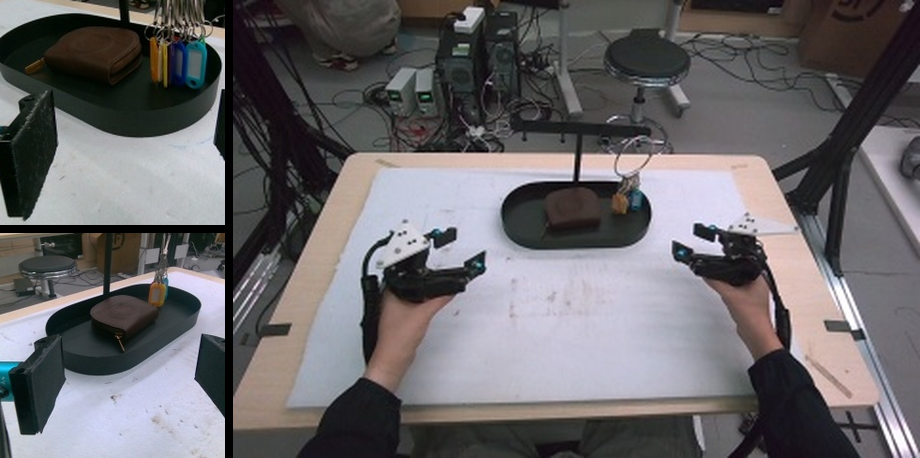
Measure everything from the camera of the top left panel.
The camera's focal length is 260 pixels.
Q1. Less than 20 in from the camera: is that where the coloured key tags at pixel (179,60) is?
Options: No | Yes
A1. Yes

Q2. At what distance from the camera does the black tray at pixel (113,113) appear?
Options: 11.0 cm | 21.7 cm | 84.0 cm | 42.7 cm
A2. 21.7 cm

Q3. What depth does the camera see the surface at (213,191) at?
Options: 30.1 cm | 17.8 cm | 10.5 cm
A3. 17.8 cm

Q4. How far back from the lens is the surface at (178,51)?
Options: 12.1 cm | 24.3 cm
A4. 24.3 cm

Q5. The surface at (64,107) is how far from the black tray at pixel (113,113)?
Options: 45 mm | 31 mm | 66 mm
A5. 66 mm

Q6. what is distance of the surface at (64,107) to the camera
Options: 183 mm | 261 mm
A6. 261 mm

